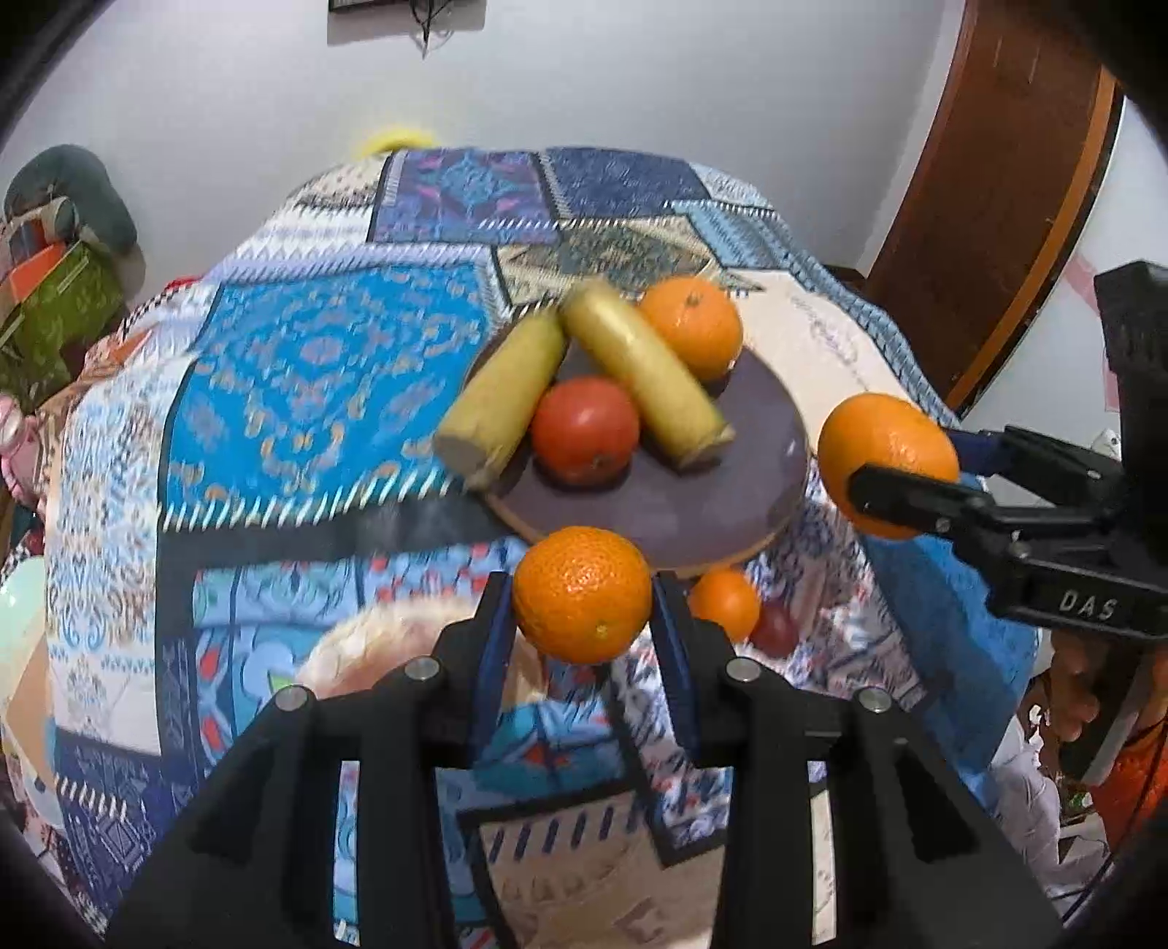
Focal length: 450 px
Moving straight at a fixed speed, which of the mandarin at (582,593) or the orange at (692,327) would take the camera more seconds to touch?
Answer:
the orange
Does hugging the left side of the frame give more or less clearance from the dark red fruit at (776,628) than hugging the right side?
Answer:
more
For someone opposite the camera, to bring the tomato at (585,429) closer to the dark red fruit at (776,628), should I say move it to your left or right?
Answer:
left
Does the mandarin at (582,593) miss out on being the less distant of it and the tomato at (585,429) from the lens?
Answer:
no
